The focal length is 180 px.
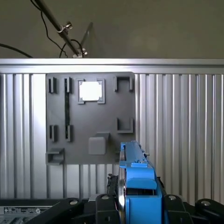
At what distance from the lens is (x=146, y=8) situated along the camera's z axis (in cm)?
128.1

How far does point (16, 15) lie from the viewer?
131.0cm

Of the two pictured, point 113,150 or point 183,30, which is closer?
point 113,150

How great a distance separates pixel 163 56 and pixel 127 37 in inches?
11.15

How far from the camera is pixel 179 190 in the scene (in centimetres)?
43.7

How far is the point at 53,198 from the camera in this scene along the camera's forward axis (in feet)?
1.414

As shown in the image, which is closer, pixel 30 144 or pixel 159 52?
pixel 30 144

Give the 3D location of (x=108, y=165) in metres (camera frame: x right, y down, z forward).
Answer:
(-0.009, 0.130, 0.440)

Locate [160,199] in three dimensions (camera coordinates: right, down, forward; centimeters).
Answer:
(2.8, 5.1, 10.5)

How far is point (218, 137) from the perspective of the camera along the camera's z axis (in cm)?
43.3

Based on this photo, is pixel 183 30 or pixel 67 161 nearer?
pixel 67 161

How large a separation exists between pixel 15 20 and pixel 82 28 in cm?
47.7

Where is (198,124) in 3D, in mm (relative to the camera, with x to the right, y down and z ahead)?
(210, 31, 434)

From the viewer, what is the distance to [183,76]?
0.435 meters

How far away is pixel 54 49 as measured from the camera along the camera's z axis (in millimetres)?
1293

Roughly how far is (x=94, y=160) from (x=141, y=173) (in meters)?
0.336

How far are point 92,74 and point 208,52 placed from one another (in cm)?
114.5

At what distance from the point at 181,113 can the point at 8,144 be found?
42.1cm

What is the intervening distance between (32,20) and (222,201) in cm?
148.0

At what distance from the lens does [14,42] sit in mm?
1305

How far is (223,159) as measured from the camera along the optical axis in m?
0.433
